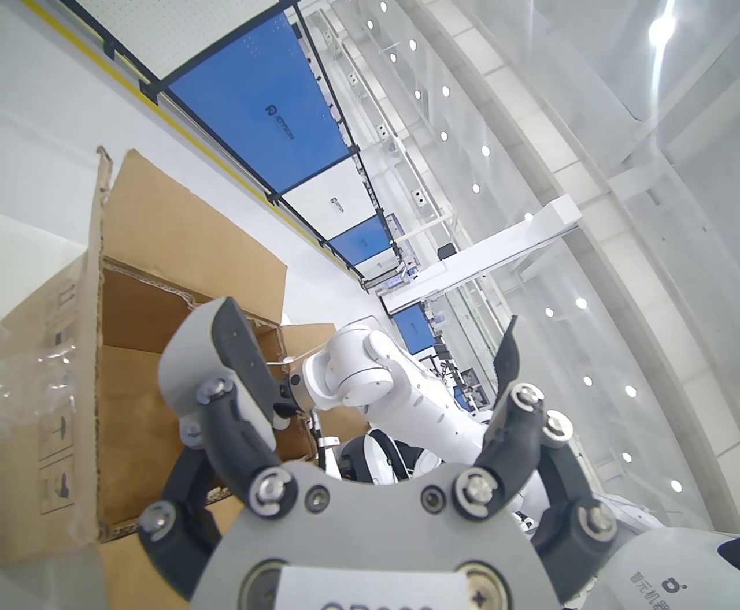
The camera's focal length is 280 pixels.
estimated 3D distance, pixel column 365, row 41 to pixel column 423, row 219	662.8 centimetres
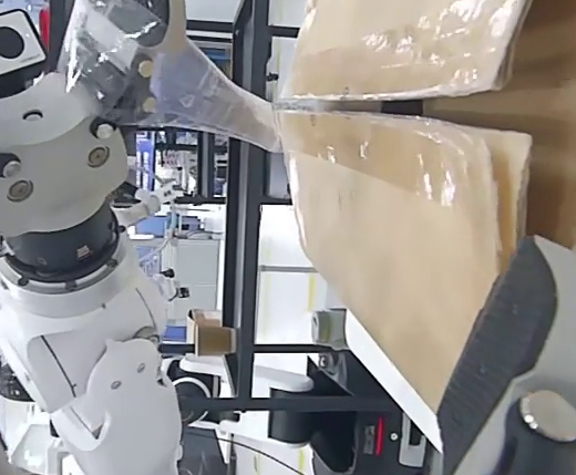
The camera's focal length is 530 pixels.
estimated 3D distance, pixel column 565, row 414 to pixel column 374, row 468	145.2 centimetres
